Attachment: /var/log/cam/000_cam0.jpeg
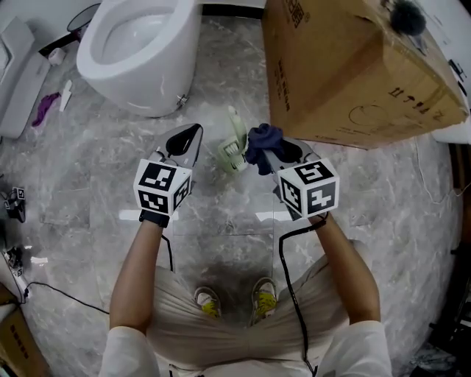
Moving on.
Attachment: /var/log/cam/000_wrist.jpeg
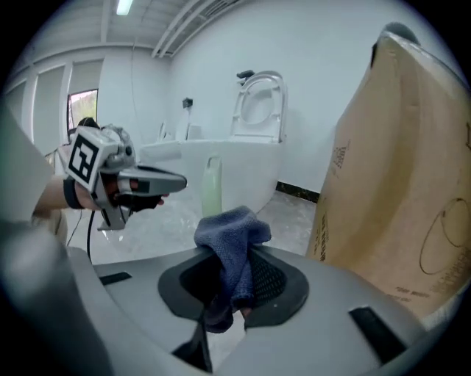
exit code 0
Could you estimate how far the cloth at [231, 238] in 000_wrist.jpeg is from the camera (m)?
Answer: 0.088 m.
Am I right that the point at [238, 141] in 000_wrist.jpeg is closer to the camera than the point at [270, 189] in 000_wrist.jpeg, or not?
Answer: Yes.
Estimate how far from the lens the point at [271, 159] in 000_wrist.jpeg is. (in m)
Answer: 0.581 m.
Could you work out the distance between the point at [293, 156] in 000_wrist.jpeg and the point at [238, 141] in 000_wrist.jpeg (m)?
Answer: 0.675 m.
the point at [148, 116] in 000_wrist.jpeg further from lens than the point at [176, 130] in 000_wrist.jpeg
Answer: Yes.
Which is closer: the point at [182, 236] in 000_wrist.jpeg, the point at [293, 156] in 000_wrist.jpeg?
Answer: The point at [182, 236] in 000_wrist.jpeg.
